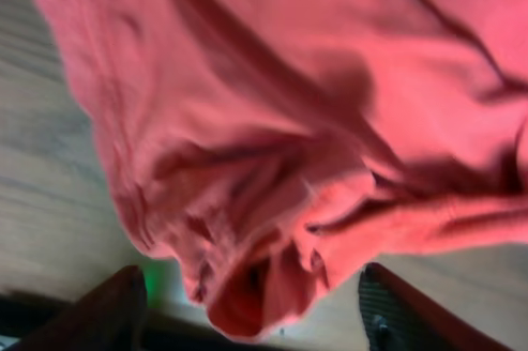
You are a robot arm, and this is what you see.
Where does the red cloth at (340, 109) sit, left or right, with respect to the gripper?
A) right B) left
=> A) right
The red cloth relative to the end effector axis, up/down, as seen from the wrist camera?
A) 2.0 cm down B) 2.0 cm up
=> B) 2.0 cm up
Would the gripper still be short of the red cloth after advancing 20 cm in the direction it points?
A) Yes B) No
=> B) No
